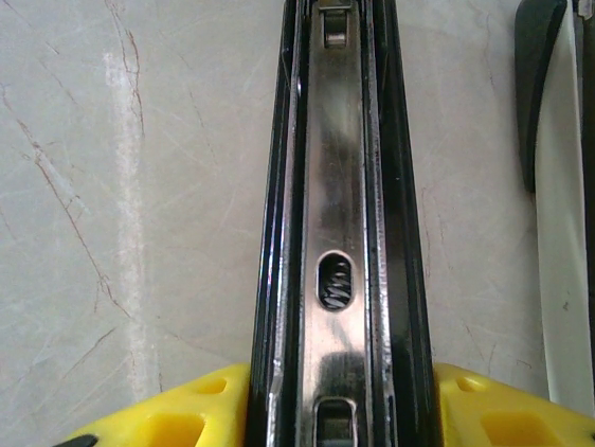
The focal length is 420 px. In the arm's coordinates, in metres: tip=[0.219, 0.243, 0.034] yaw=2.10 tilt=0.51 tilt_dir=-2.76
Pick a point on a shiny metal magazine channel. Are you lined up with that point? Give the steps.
Shiny metal magazine channel: at (339, 180)
Going straight down, the gripper lands at: (340, 391)
Error right in the image ~ 0.000 m
Error up in the image ~ 0.045 m
Image right, in the arm's axes = (cos(yaw), sin(yaw)) = (cos(2.10), sin(2.10)) = (-0.505, 0.863)
Image up, in the arm's axes = (-sin(yaw), cos(yaw)) = (-0.863, -0.505)
Move = error right * image right + error up * image up = 0.000 * (-0.505, 0.863) + 0.045 * (-0.863, -0.505) = (-0.039, -0.023) m
Goal = tip + move = (0.219, 0.243) + (-0.039, -0.023) = (0.180, 0.220) m
Length of the move = sqrt((-0.039)**2 + (-0.023)**2) = 0.045 m
Lined up (within 0.02 m)? 0.045 >= 0.02, so no
